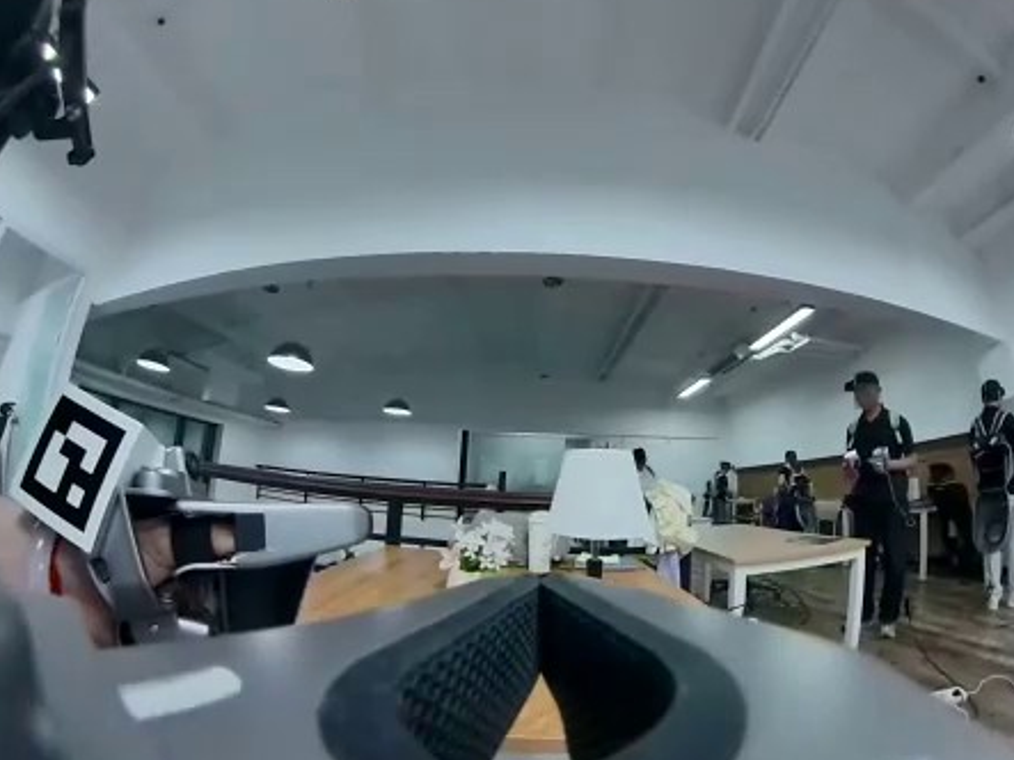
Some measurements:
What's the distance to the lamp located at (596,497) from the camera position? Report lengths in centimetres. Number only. 61.3
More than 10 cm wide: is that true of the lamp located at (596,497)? yes
